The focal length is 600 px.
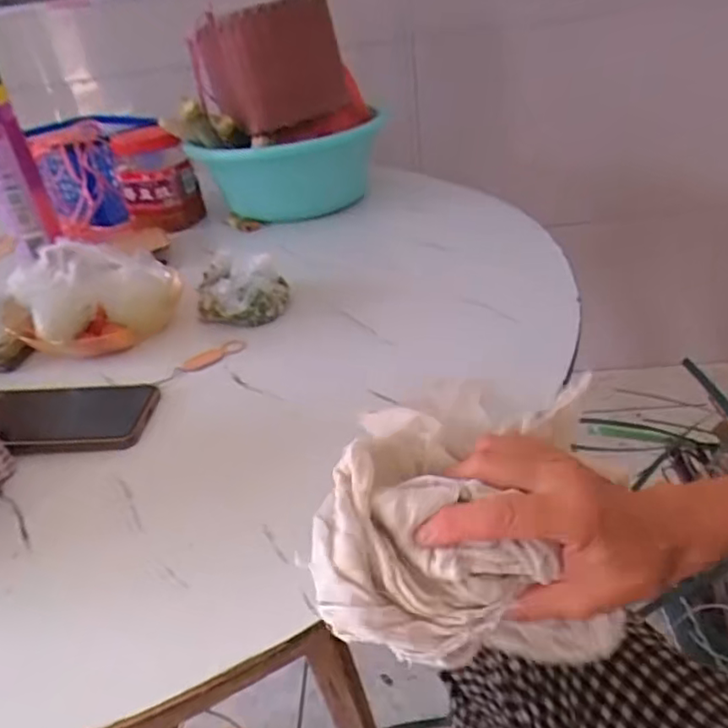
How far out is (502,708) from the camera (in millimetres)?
514

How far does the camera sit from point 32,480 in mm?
457

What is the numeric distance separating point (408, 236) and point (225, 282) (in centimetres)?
34.9

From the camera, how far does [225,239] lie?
2.916ft

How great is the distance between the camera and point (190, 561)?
37.5cm

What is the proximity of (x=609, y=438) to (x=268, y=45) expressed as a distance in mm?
819

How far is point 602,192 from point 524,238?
16.29 inches

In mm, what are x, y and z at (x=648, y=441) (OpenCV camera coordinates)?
(485, 132, 1027)

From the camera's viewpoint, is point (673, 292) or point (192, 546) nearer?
point (192, 546)

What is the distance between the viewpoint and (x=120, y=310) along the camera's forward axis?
61.1 cm

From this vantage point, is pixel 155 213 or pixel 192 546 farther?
pixel 155 213

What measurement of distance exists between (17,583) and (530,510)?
316 millimetres

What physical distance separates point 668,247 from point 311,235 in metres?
0.792

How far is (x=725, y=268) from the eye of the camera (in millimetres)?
1322

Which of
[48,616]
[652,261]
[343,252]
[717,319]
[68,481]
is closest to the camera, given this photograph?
[48,616]

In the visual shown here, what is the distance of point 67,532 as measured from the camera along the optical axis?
40.5 centimetres

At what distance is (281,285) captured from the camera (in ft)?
2.114

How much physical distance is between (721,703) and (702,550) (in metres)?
0.206

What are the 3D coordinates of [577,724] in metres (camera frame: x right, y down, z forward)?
(0.162, 0.274, 0.458)

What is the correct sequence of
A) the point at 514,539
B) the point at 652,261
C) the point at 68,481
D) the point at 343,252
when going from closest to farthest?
the point at 514,539
the point at 68,481
the point at 343,252
the point at 652,261

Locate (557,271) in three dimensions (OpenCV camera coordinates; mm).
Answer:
(301, -144, 935)

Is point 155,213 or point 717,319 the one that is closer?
point 155,213

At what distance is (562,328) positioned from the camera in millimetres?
1005
